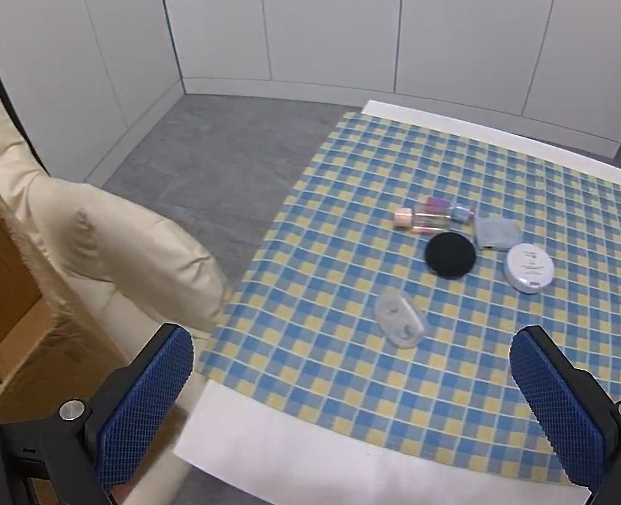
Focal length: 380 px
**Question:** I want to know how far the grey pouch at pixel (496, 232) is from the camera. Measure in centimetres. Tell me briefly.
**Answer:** It's 36.7cm away.

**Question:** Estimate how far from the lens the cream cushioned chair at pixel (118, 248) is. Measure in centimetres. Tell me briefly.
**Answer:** Its depth is about 35.0cm.

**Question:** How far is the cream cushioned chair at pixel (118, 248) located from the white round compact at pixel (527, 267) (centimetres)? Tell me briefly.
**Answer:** It comes to 41.1cm.

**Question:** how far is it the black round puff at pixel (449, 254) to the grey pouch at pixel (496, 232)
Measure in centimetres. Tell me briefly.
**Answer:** Approximately 6.0cm.

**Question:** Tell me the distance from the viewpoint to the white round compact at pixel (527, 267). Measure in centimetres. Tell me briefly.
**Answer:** It's roughly 33.7cm from the lens.

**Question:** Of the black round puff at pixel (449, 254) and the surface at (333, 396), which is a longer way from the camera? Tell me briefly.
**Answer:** The black round puff at pixel (449, 254), I'd say.

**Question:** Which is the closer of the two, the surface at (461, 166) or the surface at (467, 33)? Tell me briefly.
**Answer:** The nearer one is the surface at (461, 166).

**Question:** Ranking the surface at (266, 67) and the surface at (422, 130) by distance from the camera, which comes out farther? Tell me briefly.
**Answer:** The surface at (266, 67) is the more distant one.

